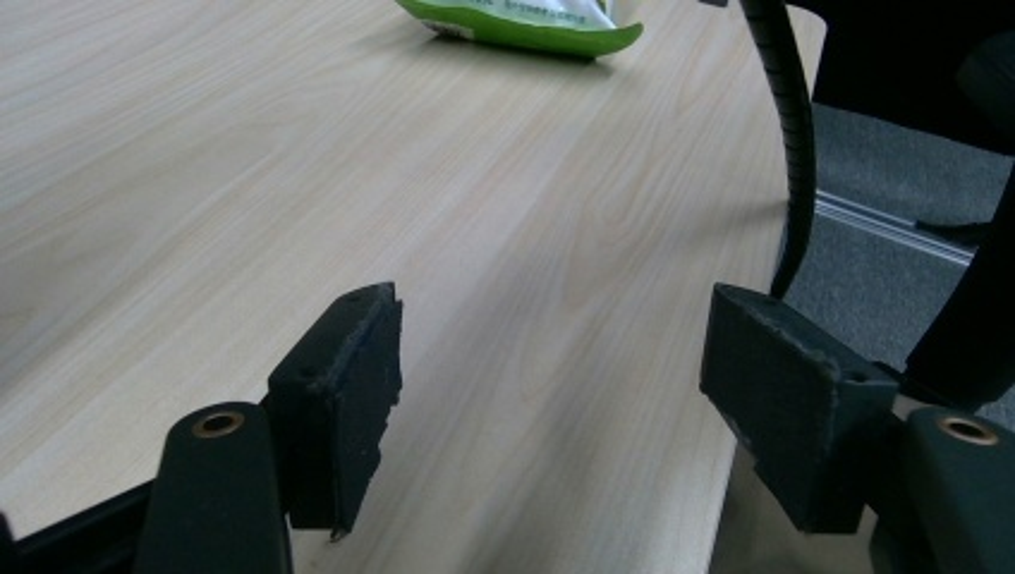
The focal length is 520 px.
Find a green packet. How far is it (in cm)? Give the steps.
Position in the image: (561, 27)
Edges: (434, 28), (640, 28)
Size in pixels = 640 − 434 = 206 px
Real size ≈ 12.2 cm
Distance from the camera = focal length × real size ÷ size in pixels = 520 × 12.2 ÷ 206 = 30.8 cm
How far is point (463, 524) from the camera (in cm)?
14.9
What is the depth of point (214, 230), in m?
0.213
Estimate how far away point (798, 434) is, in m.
0.076
